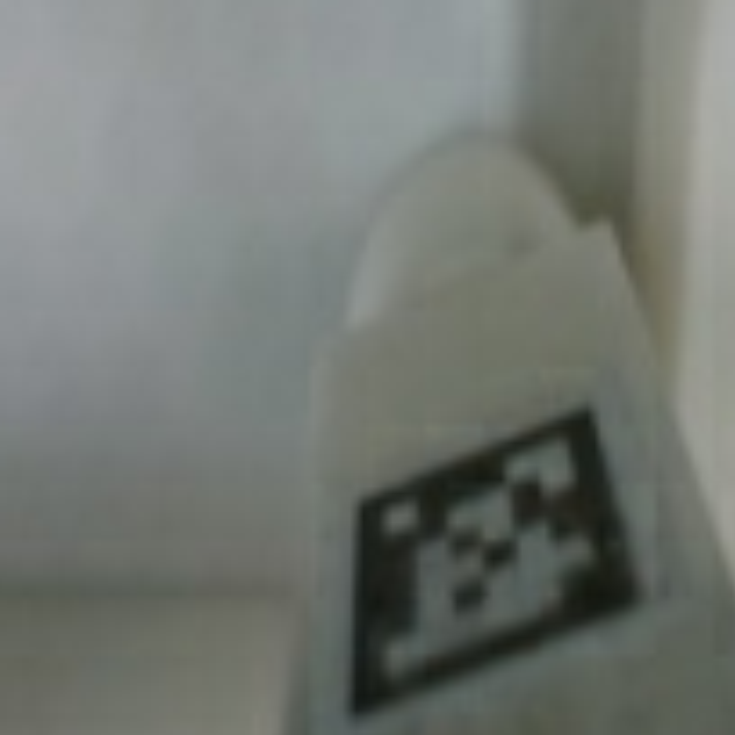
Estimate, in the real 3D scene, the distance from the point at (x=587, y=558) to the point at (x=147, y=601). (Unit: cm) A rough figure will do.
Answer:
about 8 cm
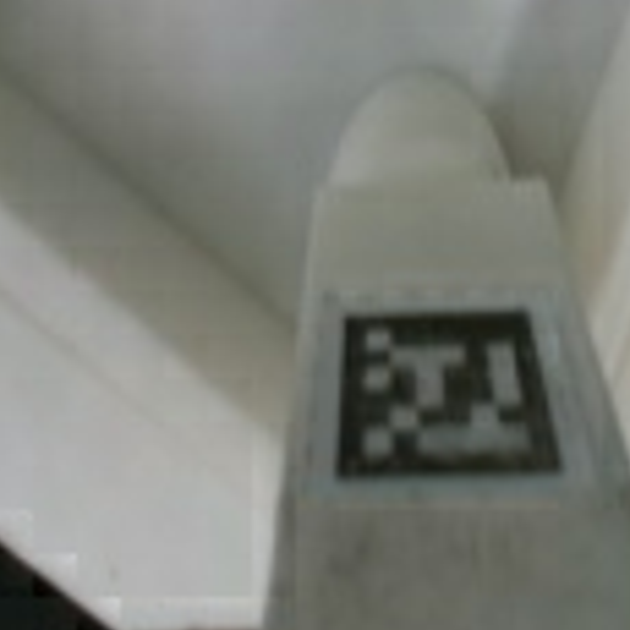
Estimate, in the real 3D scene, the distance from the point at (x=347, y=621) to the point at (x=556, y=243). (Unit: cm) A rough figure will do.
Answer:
about 5 cm
